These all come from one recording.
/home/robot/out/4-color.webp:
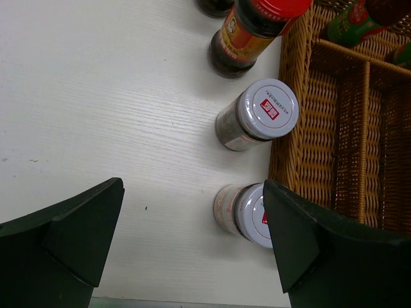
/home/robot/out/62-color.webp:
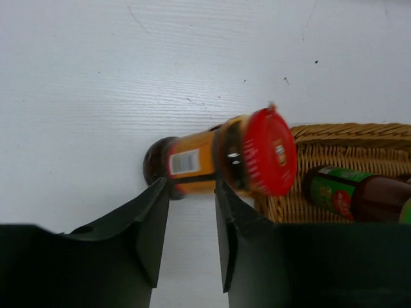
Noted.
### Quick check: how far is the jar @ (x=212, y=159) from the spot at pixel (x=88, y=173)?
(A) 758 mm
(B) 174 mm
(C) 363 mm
B

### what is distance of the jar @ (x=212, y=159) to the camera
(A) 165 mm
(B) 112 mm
A

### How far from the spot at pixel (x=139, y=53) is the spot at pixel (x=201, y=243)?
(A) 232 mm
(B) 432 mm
A

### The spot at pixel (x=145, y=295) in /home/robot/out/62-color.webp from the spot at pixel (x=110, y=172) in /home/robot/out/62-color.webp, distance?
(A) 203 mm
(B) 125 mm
A

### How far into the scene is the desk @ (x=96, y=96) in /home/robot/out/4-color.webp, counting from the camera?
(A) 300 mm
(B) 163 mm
A

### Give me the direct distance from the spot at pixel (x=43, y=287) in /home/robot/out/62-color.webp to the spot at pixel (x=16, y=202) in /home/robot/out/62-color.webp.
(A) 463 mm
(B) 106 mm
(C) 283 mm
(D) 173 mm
C

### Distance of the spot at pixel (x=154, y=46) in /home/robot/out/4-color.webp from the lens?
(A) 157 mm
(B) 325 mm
B

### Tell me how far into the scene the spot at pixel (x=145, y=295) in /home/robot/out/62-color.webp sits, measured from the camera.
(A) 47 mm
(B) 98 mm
B

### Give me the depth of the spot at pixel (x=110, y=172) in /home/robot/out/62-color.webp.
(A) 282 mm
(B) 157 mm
A

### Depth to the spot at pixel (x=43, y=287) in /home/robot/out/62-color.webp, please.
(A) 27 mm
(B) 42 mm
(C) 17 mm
B

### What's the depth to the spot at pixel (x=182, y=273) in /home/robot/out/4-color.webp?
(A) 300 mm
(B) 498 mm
A

